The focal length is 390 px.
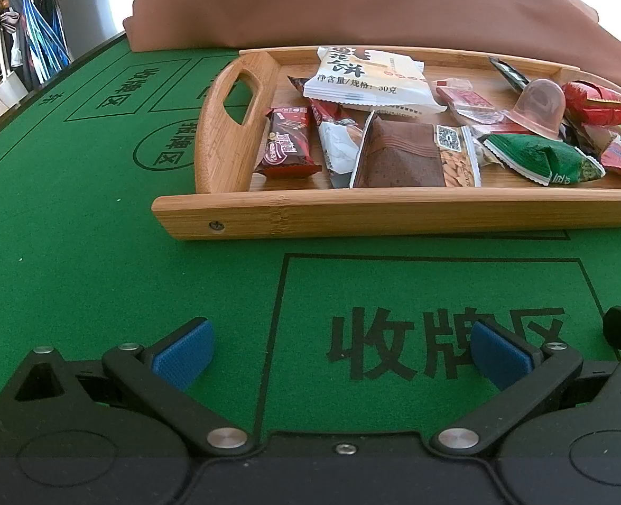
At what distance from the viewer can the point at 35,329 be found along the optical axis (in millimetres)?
181

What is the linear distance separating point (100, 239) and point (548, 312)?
0.26 meters

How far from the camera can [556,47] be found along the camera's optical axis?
16.26 inches

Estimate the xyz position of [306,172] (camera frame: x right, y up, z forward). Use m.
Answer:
(-0.002, 0.046, 0.226)

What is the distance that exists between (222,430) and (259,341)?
0.337 ft

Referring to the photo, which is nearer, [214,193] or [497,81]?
[214,193]

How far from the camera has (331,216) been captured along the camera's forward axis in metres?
0.19

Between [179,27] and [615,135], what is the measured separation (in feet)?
1.75

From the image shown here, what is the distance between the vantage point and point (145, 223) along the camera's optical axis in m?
0.24

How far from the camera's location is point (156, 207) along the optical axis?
194 mm

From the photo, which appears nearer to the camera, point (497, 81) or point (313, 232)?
point (313, 232)

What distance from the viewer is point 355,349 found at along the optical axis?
6.47 inches

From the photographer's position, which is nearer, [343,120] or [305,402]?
[305,402]

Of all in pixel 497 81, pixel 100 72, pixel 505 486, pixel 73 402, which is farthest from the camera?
pixel 100 72

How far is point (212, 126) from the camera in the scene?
0.760 feet

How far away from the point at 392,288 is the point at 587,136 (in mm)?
210

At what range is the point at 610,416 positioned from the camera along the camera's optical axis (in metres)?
0.06

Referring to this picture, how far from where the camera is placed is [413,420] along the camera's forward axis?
0.14 m

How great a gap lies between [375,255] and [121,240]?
155 mm

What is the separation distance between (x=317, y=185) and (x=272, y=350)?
10.4cm

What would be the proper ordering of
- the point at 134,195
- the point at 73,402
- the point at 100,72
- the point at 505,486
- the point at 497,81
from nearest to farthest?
the point at 505,486 → the point at 73,402 → the point at 134,195 → the point at 497,81 → the point at 100,72

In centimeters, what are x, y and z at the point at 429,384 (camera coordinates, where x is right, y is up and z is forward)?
(4.8, -5.4, 15.0)

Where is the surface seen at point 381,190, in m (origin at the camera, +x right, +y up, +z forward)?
(0.034, 0.030, 0.188)
